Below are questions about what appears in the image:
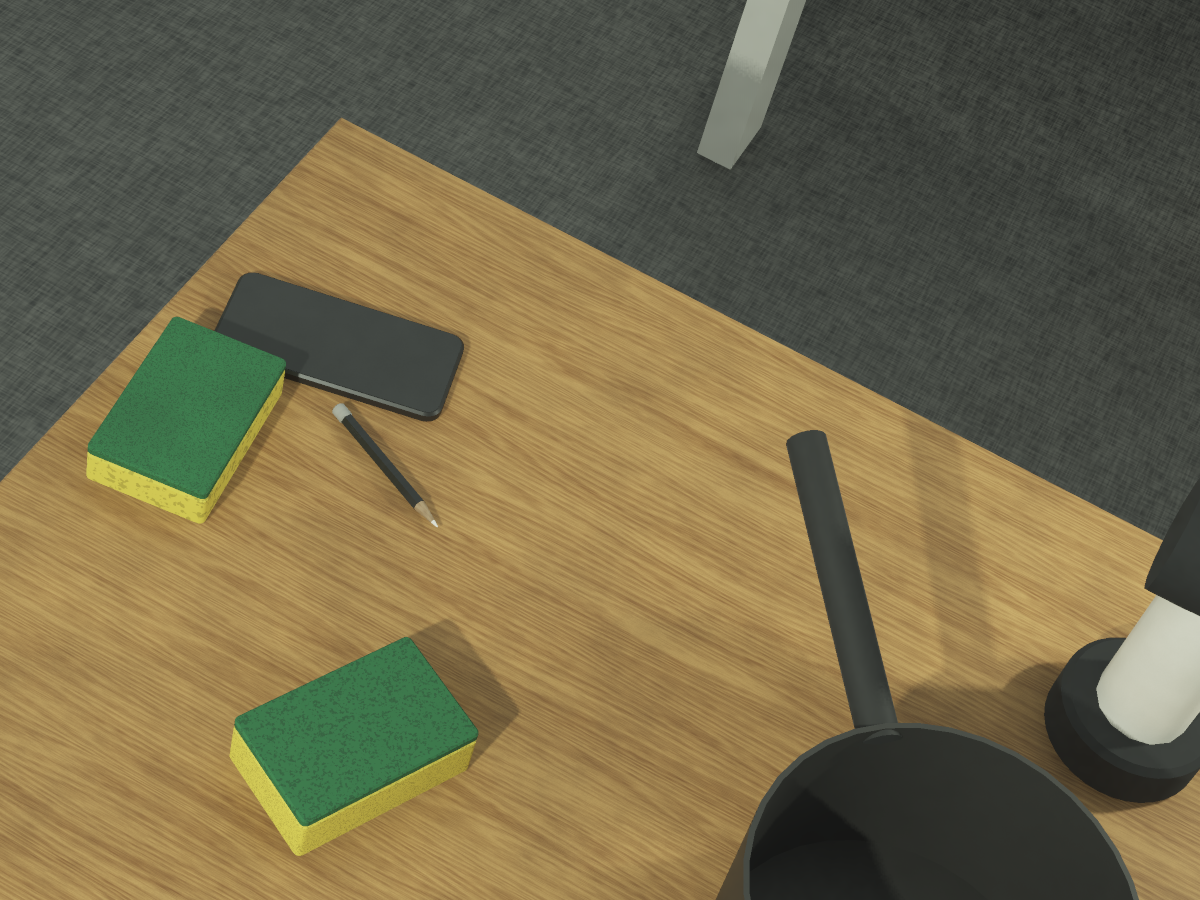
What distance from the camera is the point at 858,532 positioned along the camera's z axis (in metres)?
1.353

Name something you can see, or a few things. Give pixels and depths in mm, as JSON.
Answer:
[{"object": "sponge", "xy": [352, 744], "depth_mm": 1149}]

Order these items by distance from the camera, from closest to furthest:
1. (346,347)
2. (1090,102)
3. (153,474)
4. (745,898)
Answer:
(745,898) → (153,474) → (346,347) → (1090,102)

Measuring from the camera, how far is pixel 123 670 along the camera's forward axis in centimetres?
119.1

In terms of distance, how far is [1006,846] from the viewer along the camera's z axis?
46.30 inches

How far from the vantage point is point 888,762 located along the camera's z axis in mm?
1154

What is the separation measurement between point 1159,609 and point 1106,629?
147 millimetres

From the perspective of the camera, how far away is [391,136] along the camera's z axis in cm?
266.2

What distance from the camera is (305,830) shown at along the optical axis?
3.685 feet

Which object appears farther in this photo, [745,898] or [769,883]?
[769,883]

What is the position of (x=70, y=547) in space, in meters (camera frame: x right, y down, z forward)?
(-0.289, 0.053, 1.232)

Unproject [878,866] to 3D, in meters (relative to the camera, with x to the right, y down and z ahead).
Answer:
(0.149, 0.223, 1.207)

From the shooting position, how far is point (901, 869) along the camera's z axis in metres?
1.209

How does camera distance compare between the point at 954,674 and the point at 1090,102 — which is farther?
the point at 1090,102

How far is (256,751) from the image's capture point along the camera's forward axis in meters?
1.135

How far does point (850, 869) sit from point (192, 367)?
463 millimetres

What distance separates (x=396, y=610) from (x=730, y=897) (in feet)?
0.899

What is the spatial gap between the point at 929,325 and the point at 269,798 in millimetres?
1638
